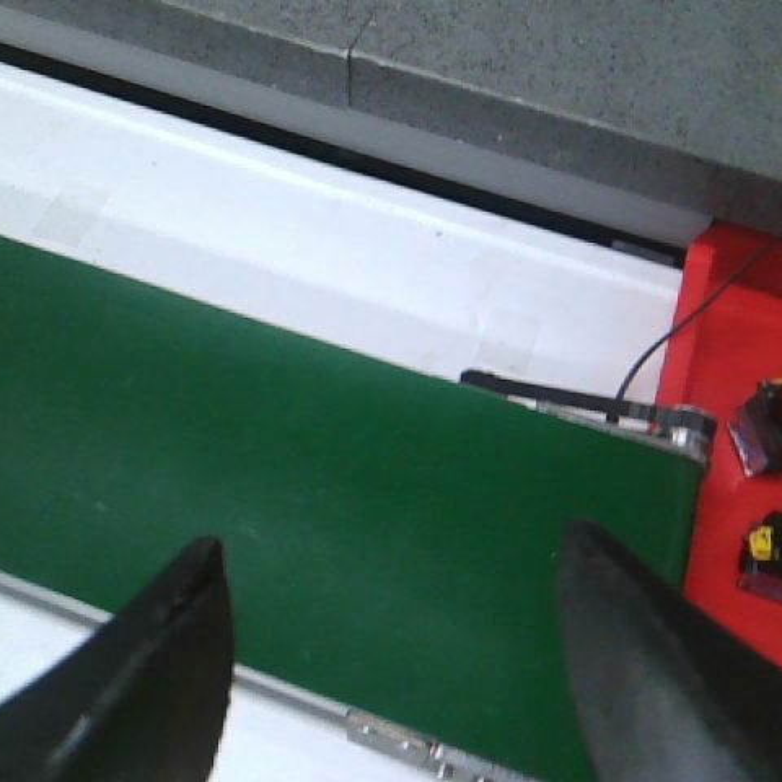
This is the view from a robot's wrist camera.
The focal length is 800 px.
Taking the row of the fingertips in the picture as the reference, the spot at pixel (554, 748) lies below it.
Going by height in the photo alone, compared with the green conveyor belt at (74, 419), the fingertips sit lower.
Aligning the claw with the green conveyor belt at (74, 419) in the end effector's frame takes 14.1 centimetres to the left and 7.2 centimetres down.
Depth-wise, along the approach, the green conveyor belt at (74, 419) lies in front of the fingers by 22.4 centimetres.
